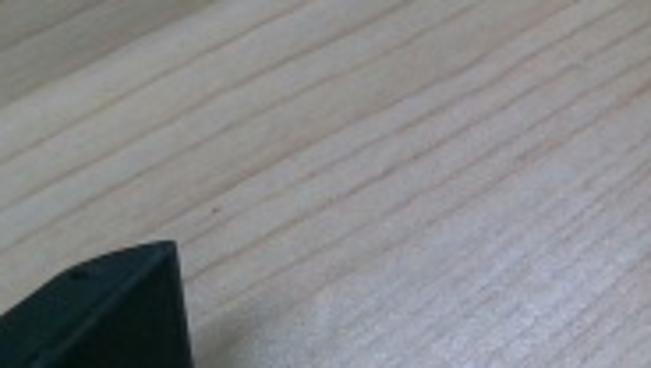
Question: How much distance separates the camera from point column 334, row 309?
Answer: The z-distance from the camera to point column 334, row 309 is 9.4 cm.

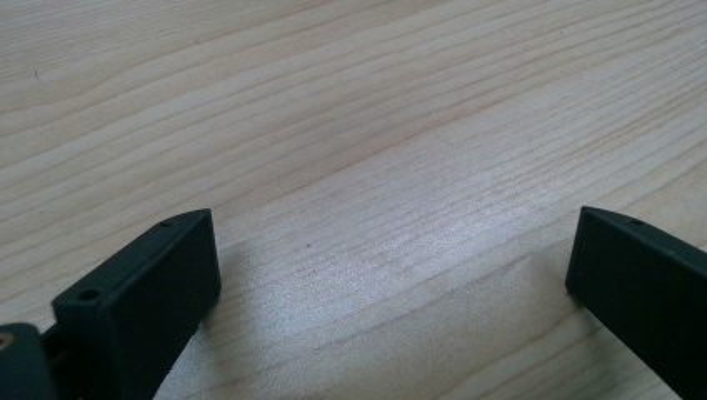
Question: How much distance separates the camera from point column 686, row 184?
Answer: The z-distance from the camera to point column 686, row 184 is 9.9 cm.

